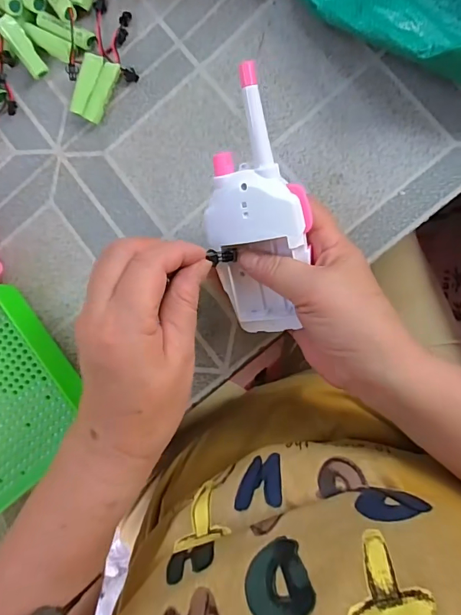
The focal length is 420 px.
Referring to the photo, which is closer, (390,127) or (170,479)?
(390,127)

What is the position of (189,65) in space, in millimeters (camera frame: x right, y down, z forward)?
(-34, -202, 324)

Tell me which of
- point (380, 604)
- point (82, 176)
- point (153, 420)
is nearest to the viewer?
point (380, 604)

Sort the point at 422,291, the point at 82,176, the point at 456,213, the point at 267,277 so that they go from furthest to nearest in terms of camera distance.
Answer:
1. the point at 456,213
2. the point at 422,291
3. the point at 82,176
4. the point at 267,277

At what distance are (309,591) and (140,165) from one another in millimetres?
303

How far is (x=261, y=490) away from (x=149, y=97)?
31.4cm

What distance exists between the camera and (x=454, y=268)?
575 mm

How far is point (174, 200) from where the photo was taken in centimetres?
33.7

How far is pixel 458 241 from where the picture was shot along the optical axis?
56.4 cm

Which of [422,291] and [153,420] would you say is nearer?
[153,420]

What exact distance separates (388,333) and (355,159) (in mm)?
146

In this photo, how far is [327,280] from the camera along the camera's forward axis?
24.4cm

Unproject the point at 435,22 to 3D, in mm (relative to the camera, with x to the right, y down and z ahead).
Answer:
(152, -210, 282)

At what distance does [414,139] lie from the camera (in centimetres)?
30.2

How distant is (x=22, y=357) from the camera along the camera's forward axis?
361 millimetres

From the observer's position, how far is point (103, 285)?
230 millimetres

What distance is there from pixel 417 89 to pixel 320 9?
94 mm

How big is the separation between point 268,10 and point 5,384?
1.234 feet

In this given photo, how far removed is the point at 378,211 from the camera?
0.311 meters

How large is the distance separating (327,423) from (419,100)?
265mm

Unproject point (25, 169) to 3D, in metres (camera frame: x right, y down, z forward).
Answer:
(-0.181, -0.123, 0.356)

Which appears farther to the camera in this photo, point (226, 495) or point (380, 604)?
point (226, 495)

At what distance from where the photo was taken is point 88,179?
348mm
